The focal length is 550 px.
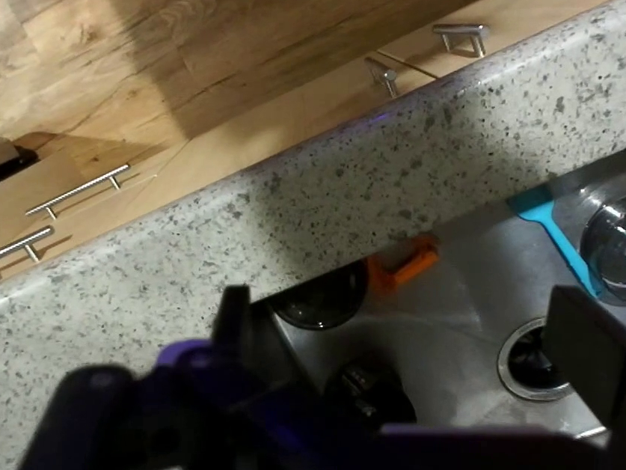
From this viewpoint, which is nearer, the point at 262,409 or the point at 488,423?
the point at 262,409

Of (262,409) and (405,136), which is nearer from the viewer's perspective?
(262,409)

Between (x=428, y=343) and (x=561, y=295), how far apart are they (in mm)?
490

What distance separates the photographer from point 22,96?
4.020ft

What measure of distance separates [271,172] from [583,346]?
279 mm

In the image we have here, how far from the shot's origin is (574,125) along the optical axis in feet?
1.246

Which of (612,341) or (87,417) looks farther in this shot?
(612,341)

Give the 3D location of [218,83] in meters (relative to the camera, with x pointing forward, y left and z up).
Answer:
(1.218, 0.212, 0.337)

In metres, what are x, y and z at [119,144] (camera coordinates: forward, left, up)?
(1.259, 0.449, 0.211)

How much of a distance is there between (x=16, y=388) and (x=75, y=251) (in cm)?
13.6

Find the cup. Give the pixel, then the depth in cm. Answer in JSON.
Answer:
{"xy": [370, 391], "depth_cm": 53.8}

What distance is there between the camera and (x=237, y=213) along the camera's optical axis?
0.399 m

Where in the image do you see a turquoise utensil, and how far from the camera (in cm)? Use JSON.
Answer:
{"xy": [560, 240], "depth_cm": 57.6}

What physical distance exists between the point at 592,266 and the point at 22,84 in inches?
47.08

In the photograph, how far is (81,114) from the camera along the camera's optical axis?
123.9 centimetres

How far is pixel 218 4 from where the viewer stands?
1168mm

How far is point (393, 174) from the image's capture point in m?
0.390

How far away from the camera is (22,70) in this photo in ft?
3.956

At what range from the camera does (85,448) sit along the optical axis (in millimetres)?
87
